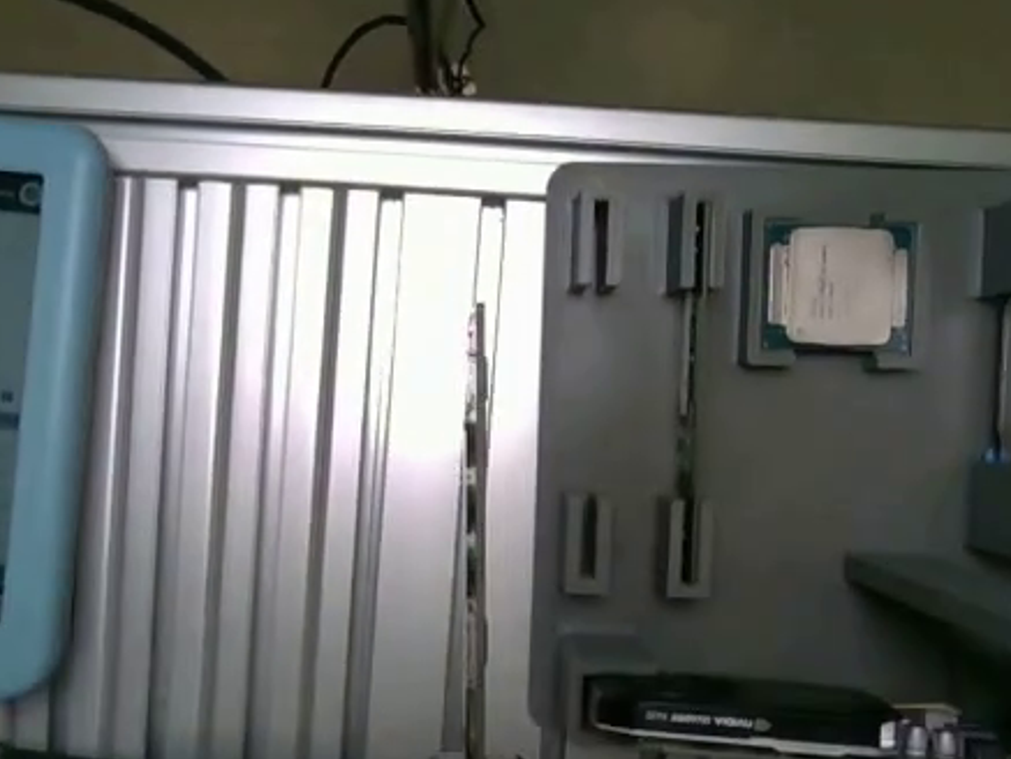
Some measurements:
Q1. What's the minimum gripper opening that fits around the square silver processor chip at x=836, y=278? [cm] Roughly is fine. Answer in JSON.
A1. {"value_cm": 5}

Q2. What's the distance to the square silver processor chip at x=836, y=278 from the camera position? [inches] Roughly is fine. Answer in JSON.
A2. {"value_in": 13}

